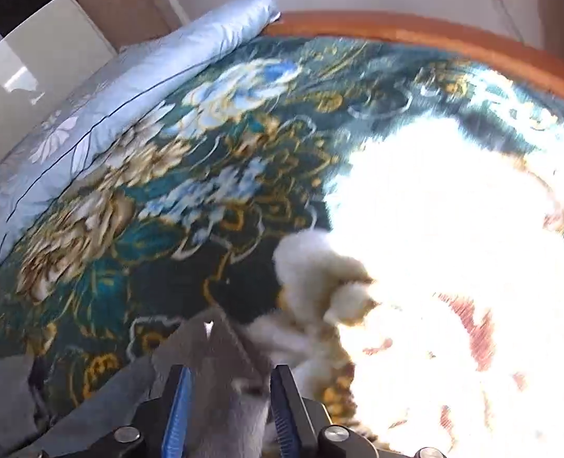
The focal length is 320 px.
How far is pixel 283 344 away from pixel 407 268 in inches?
3.40

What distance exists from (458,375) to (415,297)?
0.050 metres

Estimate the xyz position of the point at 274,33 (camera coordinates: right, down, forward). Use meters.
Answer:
(0.002, -0.388, 0.549)

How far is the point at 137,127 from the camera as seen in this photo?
0.486 m

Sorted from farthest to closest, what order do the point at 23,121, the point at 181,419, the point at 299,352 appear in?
the point at 23,121
the point at 299,352
the point at 181,419

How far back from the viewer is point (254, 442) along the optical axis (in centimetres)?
13.6

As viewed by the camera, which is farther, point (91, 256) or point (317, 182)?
point (91, 256)

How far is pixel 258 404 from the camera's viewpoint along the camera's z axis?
5.89 inches

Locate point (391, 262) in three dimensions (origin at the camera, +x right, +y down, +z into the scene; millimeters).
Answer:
(67, 18, 186)

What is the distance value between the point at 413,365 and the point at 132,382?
168 mm

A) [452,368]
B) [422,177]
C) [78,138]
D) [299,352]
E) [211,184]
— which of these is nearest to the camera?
[452,368]

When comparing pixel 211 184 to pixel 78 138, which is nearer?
pixel 211 184

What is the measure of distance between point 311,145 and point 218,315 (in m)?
0.168

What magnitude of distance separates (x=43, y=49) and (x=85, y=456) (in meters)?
1.895

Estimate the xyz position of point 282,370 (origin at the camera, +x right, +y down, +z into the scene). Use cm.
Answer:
(0.1, 5.1, 10.8)

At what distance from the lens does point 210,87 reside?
46.1cm

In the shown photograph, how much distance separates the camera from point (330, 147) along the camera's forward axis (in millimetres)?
268

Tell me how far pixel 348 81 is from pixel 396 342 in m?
0.290

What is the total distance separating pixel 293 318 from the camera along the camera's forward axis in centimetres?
18.4

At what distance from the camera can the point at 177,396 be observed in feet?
0.284

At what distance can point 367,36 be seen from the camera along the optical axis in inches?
16.56

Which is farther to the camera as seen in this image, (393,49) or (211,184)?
(393,49)

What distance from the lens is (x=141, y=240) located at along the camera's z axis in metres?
0.284
